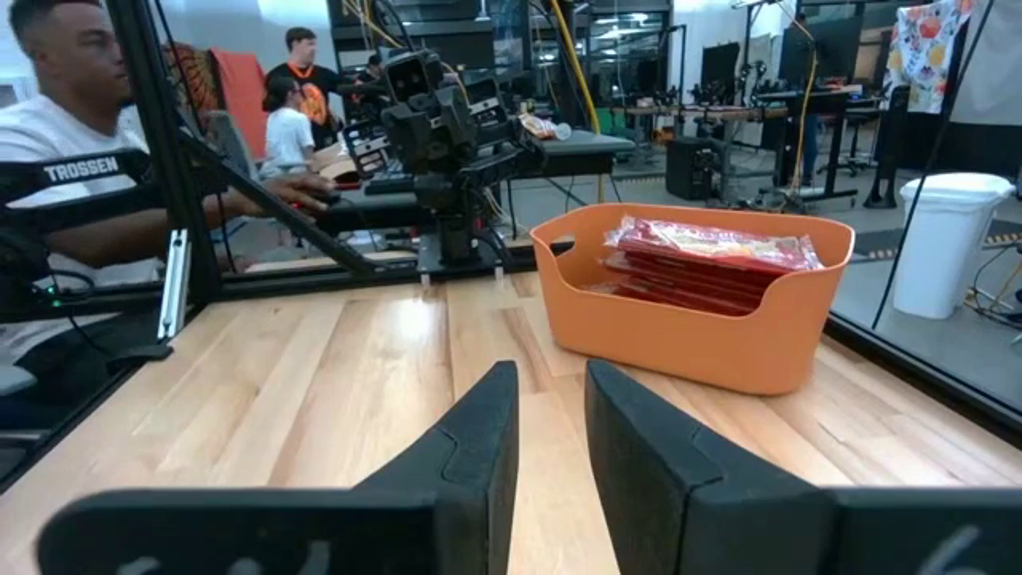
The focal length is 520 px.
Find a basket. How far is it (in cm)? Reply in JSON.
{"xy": [743, 353], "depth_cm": 41.6}
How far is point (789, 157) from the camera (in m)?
4.049
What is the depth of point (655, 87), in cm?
489.7
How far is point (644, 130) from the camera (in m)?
4.996
